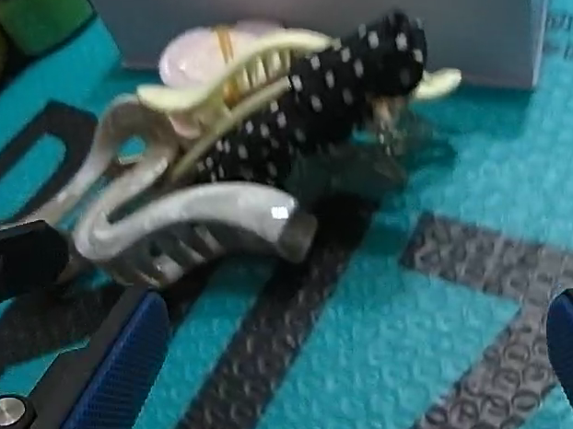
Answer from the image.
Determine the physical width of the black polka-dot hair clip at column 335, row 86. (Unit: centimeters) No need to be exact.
Approx. 3 centimetres.

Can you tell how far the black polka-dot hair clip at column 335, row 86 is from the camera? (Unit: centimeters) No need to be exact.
Approx. 16 centimetres.

